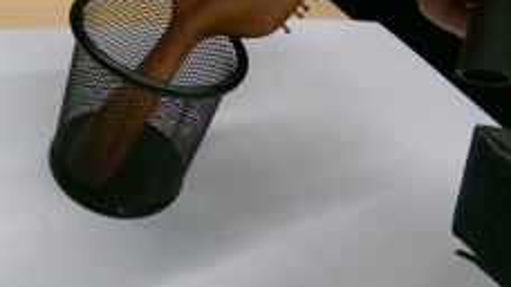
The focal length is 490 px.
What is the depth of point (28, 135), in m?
0.295
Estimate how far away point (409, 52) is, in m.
0.583
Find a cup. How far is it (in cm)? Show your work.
Location: (119, 14)
Endpoints: (70, 69), (201, 143)
Span in the image = √((201 - 70)² + (143 - 69)²) = 150 px
True span ≈ 7.6 cm
Distance = focal length · true span / span in the image = 490 · 7.6 / 150 = 24.8 cm
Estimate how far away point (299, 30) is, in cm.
52.3
